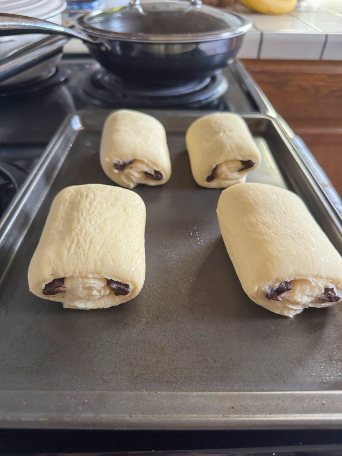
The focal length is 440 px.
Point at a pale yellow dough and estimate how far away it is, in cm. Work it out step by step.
Location: (91, 246)
Edges: (64, 306), (121, 188)
Size in the image = √((121 − 64)² + (306 − 188)²) = 131 px
Physical size ≈ 9.5 cm
Distance from the camera = focal length × physical size / size in the image = 440 × 9.5 / 131 = 31.9 cm
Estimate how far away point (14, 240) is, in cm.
35.1
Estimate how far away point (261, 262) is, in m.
0.31
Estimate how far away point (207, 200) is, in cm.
39.9
